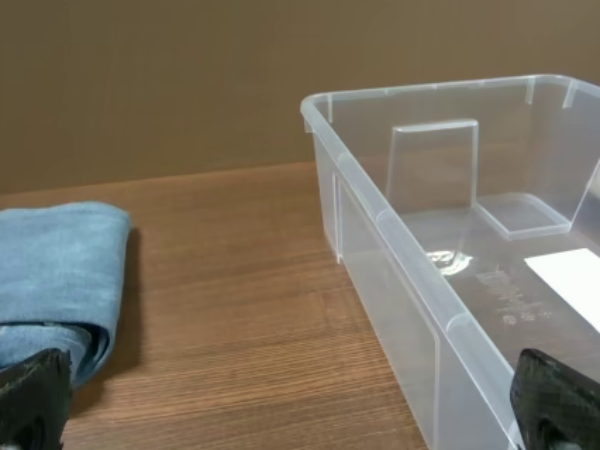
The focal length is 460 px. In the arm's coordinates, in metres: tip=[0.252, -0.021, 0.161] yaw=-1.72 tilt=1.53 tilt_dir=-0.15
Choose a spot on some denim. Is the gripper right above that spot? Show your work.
Denim: at (10, 292)
Spot straight below the gripper: below the picture
Gap right in the picture ≈ -0.216 m
Gap up in the picture ≈ 0.196 m
Picture right, in the arm's axes = (cos(yaw), sin(yaw)) = (cos(-1.72), sin(-1.72)) = (-0.149, -0.989)
Picture up, in the arm's axes = (-sin(yaw), cos(yaw)) = (0.989, -0.149)
Move = gap right × picture right + gap up × picture up = -0.216 × (-0.149, -0.989) + 0.196 × (0.989, -0.149) = (0.226, 0.184) m
Target = tip + move = (0.252, -0.021) + (0.226, 0.184) = (0.478, 0.163) m
Length of the move = √(0.226² + 0.184²) = 0.291 m
Lined up (within 0.02 m)? 0.291 ≥ 0.02, so no
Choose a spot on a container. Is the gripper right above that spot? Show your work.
Container: at (465, 165)
Spot straight below the gripper: below the picture
Gap right in the picture ≈ 0.171 m
Gap up in the picture ≈ 0.371 m
Picture right, in the arm's axes = (cos(yaw), sin(yaw)) = (cos(-1.72), sin(-1.72)) = (-0.149, -0.989)
Picture up, in the arm's axes = (-sin(yaw), cos(yaw)) = (0.989, -0.149)
Move = gap right × picture right + gap up × picture up = 0.171 × (-0.149, -0.989) + 0.371 × (0.989, -0.149) = (0.341, -0.224) m
Target = tip + move = (0.252, -0.021) + (0.341, -0.224) = (0.593, -0.245) m
Length of the move = √(0.341² + (-0.224)²) = 0.408 m
Lined up (within 0.02 m)? 0.408 ≥ 0.02, so no
